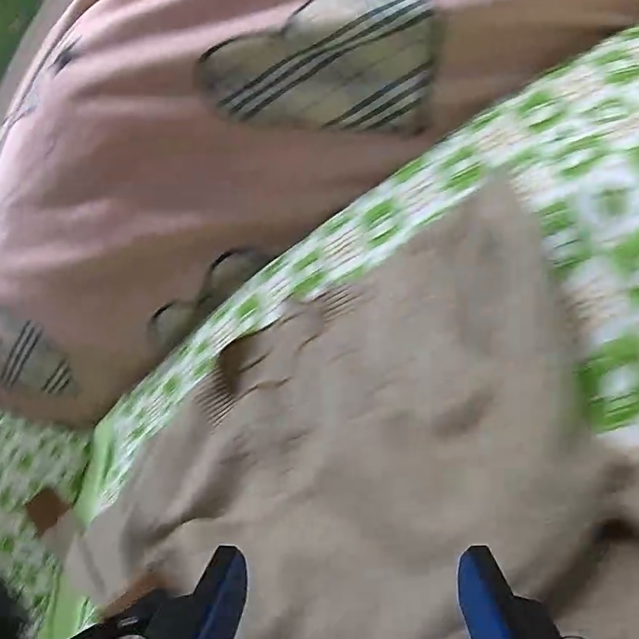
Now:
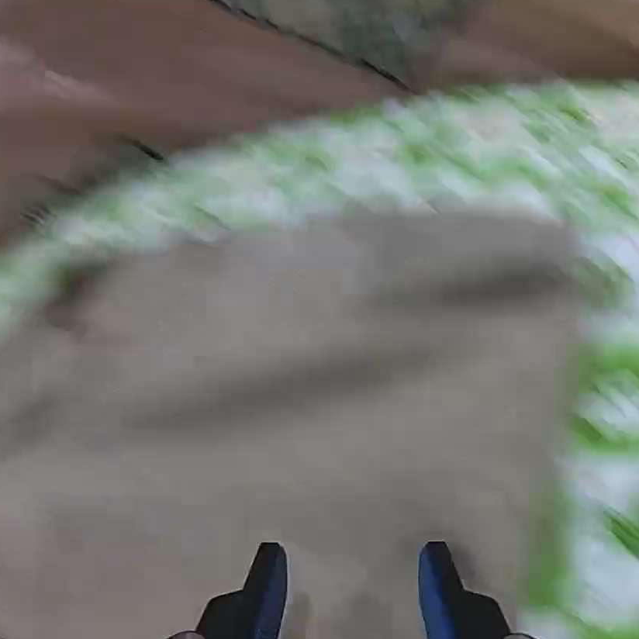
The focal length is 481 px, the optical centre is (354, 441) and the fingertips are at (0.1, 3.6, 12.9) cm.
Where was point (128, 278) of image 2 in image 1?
[274, 338]
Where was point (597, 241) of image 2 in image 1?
[594, 179]
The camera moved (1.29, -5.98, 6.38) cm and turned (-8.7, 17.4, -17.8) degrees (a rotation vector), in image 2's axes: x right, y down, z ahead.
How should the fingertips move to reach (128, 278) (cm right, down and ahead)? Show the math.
Same point in image 1: (274, 338)
Lens distortion: too large to triangulate
Depth by eye ~ 25.5 cm
Right of the camera ~ -13.6 cm
Down from the camera ~ -9.8 cm
Offset = (right, down, depth) - fingertips = (-13.6, -9.8, 25.5) - (0.1, 3.6, 12.9) = (-13.7, -13.4, 12.6) cm
Between the fingers? no
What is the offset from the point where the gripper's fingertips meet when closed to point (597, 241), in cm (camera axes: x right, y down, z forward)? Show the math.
Same point in image 1: (594, 179)
Lens distortion: too large to triangulate
Depth by eye ~ 16.2 cm
Right of the camera ~ 9.7 cm
Down from the camera ~ -8.0 cm
Offset = (right, down, depth) - fingertips = (9.7, -8.0, 16.2) - (0.1, 3.6, 12.9) = (9.6, -11.6, 3.3) cm
Between the fingers? no
